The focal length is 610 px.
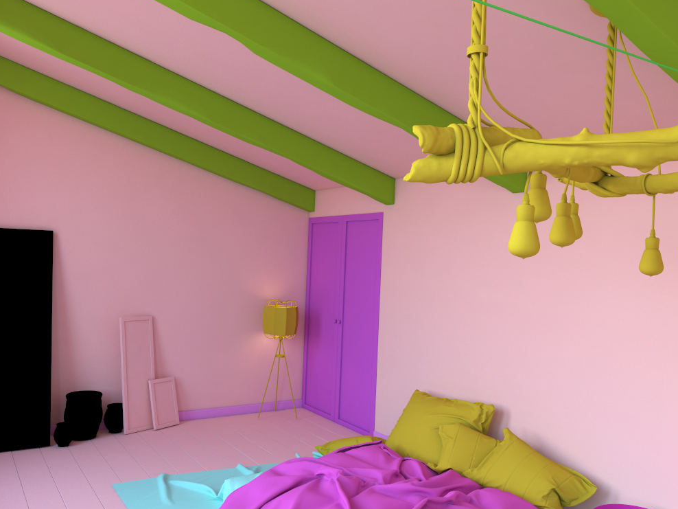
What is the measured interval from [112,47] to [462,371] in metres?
4.19

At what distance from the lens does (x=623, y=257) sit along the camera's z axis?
4395 mm

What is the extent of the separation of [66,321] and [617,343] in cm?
548

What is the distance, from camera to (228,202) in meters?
7.65

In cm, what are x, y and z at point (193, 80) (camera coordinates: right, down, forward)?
(-128, -154, 543)

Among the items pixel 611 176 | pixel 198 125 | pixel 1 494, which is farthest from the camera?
pixel 198 125

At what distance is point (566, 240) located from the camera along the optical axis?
2381 mm

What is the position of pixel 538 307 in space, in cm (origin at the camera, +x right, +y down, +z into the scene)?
(165, 44, 501)

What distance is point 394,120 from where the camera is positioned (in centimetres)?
441

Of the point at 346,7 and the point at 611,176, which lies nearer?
the point at 611,176

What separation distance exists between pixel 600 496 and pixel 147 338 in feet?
16.3

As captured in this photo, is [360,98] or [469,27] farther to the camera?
[360,98]

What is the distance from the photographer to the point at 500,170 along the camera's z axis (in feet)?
6.35

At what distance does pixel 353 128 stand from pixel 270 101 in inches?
30.7

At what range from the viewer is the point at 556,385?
4.82 m

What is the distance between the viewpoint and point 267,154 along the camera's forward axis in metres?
7.11

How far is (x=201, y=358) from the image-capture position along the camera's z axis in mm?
7476

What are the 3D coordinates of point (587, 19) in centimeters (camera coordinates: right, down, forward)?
(128, -121, 316)

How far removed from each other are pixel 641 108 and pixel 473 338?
99.7 inches

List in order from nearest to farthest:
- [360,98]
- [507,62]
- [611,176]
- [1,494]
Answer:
[611,176] → [507,62] → [360,98] → [1,494]

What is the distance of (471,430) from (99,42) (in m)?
4.43

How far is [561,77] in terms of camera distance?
3.76m

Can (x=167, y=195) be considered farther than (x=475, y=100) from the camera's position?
Yes
